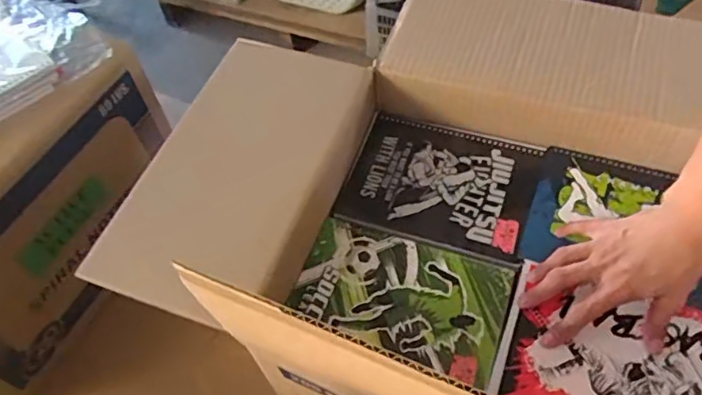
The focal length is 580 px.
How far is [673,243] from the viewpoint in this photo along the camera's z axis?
46.8cm

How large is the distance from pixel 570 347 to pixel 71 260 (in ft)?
2.008

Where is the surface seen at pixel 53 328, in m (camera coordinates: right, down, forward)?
(-0.401, 0.177, 0.780)

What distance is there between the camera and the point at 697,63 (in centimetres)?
61.1

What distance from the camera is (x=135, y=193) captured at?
0.583m

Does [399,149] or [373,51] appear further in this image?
[373,51]

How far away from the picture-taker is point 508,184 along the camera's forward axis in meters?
0.629

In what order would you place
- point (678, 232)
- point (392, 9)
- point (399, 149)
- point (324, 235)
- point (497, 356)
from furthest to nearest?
point (392, 9) → point (399, 149) → point (324, 235) → point (497, 356) → point (678, 232)

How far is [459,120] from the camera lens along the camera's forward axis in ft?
2.196

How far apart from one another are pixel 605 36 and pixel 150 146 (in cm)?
60.3

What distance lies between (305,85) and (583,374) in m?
0.414

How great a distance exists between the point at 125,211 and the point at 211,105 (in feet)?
0.475

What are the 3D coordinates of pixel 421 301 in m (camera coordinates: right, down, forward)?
(0.068, 0.099, 0.556)

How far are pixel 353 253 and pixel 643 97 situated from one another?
0.338m

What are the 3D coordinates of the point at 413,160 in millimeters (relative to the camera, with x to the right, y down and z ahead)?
(71, -42, 656)

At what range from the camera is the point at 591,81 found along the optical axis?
0.623 metres

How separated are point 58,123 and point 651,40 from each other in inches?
27.07

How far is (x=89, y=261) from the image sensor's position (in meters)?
0.533

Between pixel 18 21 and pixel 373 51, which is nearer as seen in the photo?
pixel 18 21

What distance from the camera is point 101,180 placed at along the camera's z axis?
2.512ft

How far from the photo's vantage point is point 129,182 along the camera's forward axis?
0.803 meters

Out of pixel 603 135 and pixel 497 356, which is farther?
pixel 603 135

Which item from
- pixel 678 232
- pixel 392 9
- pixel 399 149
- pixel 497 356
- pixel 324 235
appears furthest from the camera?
pixel 392 9
